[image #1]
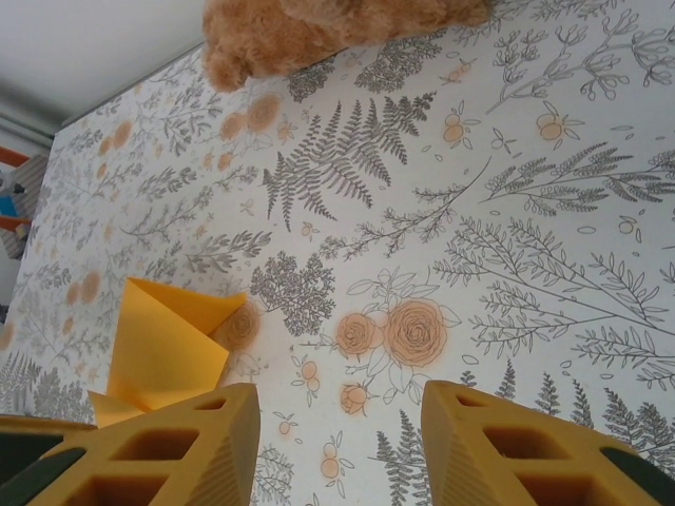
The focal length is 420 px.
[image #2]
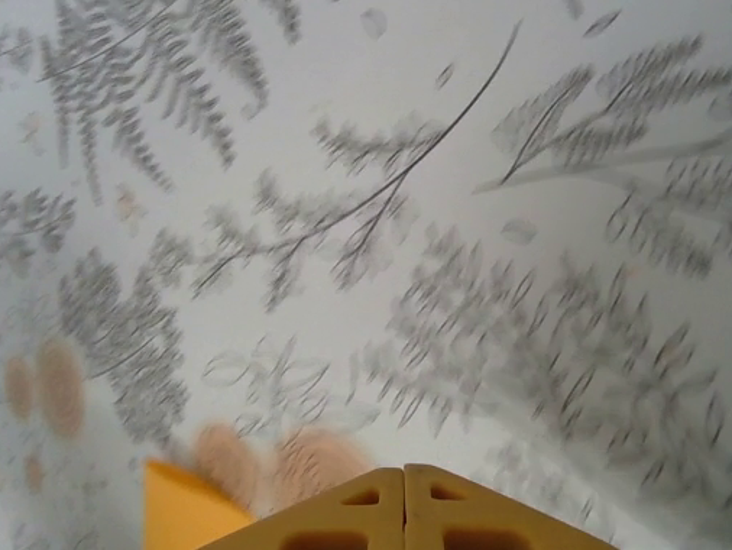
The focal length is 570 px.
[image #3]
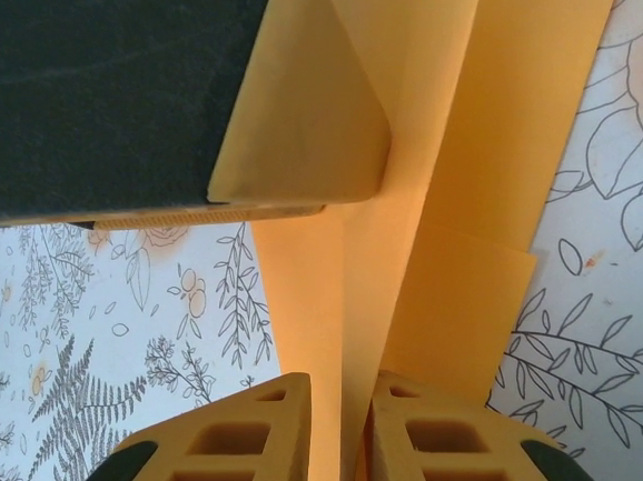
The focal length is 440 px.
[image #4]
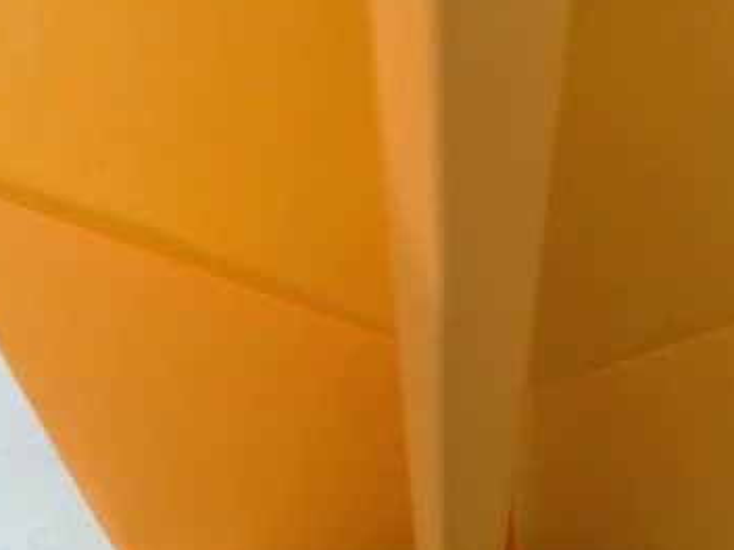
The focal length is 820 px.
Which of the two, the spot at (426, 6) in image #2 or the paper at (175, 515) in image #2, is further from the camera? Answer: The paper at (175, 515) in image #2.
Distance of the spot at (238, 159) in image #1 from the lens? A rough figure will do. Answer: Roughly 385 mm.
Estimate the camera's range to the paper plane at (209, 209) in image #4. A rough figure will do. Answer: Roughly 78 mm.
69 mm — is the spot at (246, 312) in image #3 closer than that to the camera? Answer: No.
